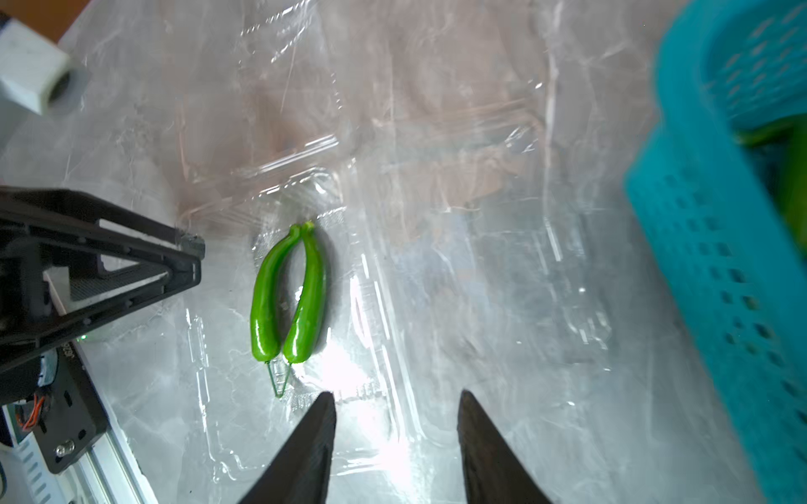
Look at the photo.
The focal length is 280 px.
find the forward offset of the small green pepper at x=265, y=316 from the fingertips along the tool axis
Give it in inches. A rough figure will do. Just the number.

4

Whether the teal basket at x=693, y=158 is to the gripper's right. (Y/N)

Y

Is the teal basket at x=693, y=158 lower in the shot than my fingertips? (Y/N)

N

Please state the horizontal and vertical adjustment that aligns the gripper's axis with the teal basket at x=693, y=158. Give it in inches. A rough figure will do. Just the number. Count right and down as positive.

(4, -3)

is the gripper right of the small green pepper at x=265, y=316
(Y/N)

Y

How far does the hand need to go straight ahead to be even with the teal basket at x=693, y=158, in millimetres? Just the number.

36

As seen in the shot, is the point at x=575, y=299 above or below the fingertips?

above

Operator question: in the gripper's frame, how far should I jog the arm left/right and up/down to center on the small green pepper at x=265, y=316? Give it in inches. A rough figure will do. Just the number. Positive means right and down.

(-4, 2)

